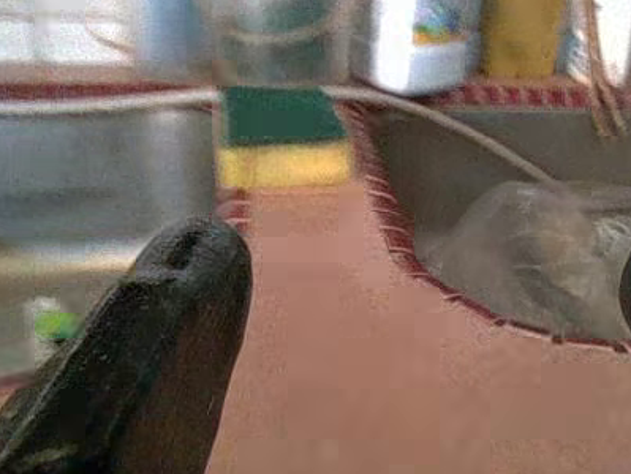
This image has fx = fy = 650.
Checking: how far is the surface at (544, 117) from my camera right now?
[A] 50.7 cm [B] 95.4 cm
A

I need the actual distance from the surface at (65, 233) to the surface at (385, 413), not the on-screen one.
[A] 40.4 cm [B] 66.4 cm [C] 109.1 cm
A

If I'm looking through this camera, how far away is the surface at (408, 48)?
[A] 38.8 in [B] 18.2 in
B

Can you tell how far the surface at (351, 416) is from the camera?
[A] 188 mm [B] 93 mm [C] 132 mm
A

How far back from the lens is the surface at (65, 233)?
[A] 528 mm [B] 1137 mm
A

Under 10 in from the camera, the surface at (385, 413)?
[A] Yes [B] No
A

